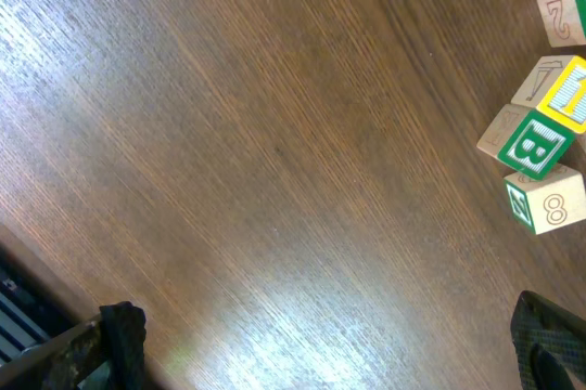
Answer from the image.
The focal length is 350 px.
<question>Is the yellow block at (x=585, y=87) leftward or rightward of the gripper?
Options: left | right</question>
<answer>right</answer>
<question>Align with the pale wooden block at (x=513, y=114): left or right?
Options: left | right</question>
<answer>right</answer>
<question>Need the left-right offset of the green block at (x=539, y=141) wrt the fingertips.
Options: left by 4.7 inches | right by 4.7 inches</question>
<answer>right by 4.7 inches</answer>
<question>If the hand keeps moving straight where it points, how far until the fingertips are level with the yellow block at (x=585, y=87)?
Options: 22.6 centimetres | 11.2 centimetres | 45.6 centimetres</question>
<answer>11.2 centimetres</answer>
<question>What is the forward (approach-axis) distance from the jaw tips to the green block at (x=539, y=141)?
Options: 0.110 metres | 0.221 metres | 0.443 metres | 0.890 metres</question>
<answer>0.110 metres</answer>
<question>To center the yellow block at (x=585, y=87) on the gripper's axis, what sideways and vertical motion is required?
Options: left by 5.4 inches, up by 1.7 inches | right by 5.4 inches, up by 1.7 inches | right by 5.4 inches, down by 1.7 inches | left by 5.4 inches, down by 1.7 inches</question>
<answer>right by 5.4 inches, up by 1.7 inches</answer>
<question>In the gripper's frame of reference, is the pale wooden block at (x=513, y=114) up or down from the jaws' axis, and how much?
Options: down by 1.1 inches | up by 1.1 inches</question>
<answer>up by 1.1 inches</answer>
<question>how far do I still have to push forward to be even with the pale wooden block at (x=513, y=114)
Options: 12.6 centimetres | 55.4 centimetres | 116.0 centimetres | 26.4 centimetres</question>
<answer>12.6 centimetres</answer>
